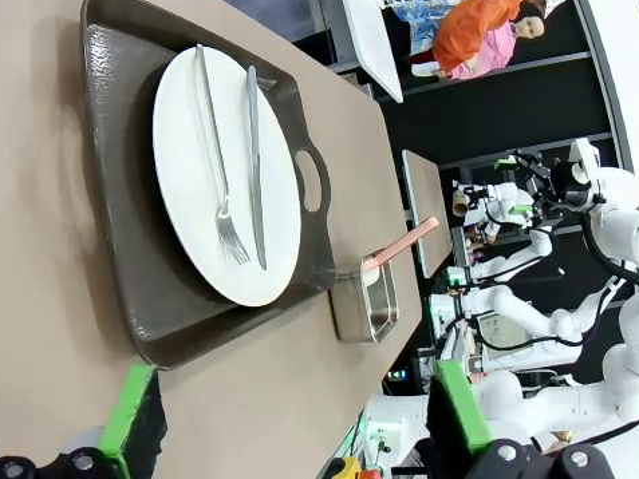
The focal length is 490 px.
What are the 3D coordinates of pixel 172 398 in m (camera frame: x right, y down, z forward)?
(-0.113, 0.124, 0.352)

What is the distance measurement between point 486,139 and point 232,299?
423.0cm

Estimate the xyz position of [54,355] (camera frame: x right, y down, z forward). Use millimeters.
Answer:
(-160, 71, 259)

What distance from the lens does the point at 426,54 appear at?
2370 mm

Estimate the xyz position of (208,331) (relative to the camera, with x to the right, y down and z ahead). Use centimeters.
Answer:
(-9.1, 7.6, 39.0)

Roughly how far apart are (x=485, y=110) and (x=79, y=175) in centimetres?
433.3

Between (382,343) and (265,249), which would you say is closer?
(265,249)

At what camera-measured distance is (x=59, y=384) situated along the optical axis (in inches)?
10.13

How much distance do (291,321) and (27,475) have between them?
1.588ft

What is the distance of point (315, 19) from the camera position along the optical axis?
3.71m

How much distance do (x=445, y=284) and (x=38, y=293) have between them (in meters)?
2.57

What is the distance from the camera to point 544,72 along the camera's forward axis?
385.9cm

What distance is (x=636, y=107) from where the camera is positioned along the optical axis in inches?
139.17

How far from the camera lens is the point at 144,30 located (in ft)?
1.20

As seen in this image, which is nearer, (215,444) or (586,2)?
(215,444)

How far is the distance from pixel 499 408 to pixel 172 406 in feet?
2.87

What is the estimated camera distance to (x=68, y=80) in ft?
0.98

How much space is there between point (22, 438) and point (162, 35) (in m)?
0.34

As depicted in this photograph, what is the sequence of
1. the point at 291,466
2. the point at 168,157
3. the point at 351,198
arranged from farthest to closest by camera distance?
the point at 351,198 > the point at 291,466 > the point at 168,157

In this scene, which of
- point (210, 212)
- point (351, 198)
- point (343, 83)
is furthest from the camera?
point (343, 83)

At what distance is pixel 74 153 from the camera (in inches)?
11.78

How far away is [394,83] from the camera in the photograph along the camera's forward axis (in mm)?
1713

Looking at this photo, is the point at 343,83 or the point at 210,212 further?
the point at 343,83
